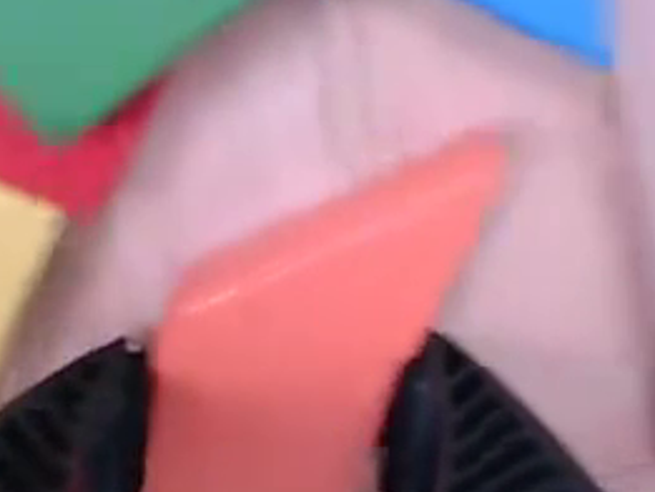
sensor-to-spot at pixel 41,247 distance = 11.1 cm
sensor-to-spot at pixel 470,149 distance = 11.0 cm
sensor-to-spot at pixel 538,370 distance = 12.5 cm
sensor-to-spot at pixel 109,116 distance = 10.6 cm
